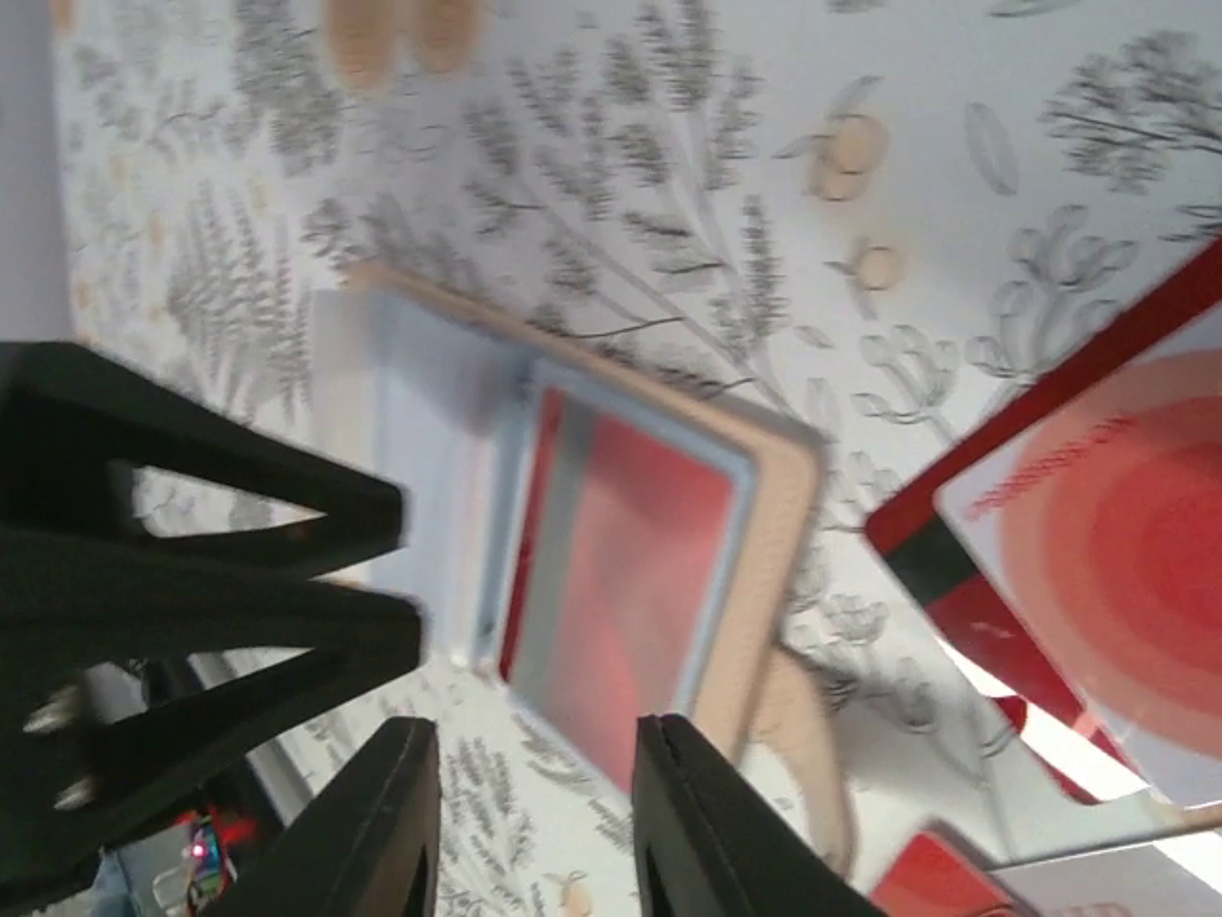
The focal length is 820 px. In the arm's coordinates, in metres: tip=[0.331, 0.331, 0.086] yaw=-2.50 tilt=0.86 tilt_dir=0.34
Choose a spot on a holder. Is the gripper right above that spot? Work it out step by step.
Holder: pixel (758, 554)
Where the gripper would land: (878, 591)
Gap right in the picture ≈ -0.024 m
Gap up in the picture ≈ 0.002 m
Picture right, in the arm's axes = (cos(yaw), sin(yaw)) = (cos(-2.50), sin(-2.50)) = (-0.801, -0.598)
Picture up, in the arm's axes = (-sin(yaw), cos(yaw)) = (0.598, -0.801)
Move = gap right · picture right + gap up · picture up = -0.024 · (-0.801, -0.598) + 0.002 · (0.598, -0.801) = (0.020, 0.013) m
Target = tip + move = (0.331, 0.331) + (0.020, 0.013) = (0.351, 0.344) m
Length of the move = √(0.020² + 0.013²) = 0.024 m
Lined up (within 0.02 m)? 0.024 ≥ 0.02, so no
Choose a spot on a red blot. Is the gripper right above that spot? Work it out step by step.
Red blot: pixel (1188, 554)
Where the gripper would land: (878, 591)
Gap right in the picture ≈ 0.042 m
Gap up in the picture ≈ 0.018 m
Picture right, in the arm's axes = (cos(yaw), sin(yaw)) = (cos(-2.50), sin(-2.50)) = (-0.801, -0.598)
Picture up, in the arm's axes = (-sin(yaw), cos(yaw)) = (0.598, -0.801)
Move = gap right · picture right + gap up · picture up = 0.042 · (-0.801, -0.598) + 0.018 · (0.598, -0.801) = (-0.023, -0.040) m
Target = tip + move = (0.331, 0.331) + (-0.023, -0.040) = (0.308, 0.291) m
Length of the move = √((-0.023)² + (-0.040)²) = 0.046 m
Lined up (within 0.02 m)? 0.046 ≥ 0.02, so no
